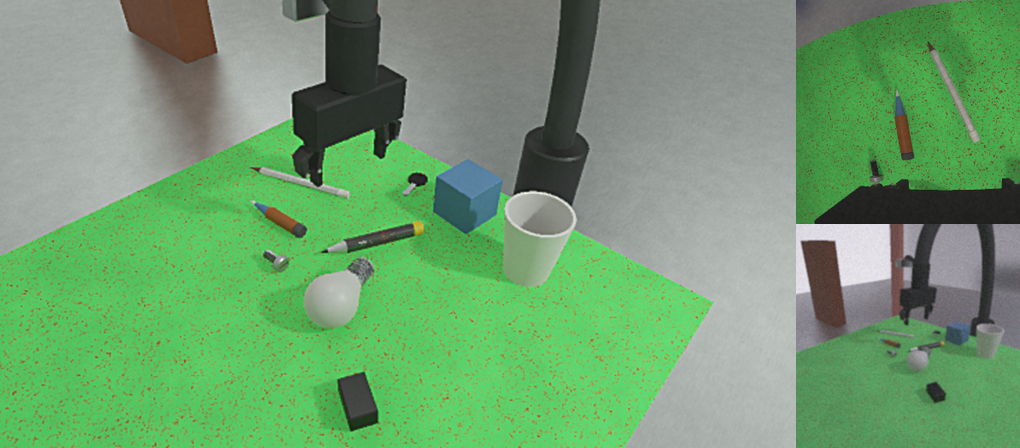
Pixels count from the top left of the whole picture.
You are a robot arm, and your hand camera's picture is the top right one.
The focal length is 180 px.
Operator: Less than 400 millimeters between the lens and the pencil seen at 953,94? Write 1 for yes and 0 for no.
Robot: 1
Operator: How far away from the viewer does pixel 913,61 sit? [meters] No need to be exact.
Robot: 0.24 meters or so.
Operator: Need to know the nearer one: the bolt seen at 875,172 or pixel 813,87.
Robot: Looks like the bolt seen at 875,172.
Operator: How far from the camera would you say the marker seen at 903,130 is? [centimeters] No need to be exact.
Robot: Looks like 23 centimeters.
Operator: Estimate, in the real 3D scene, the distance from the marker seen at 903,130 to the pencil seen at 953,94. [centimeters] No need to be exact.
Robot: Approximately 8 centimeters.
